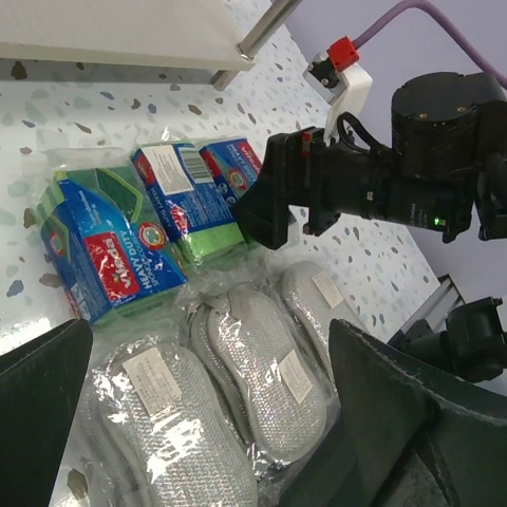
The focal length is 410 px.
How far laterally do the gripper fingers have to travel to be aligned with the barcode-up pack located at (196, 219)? 0.021m to the left
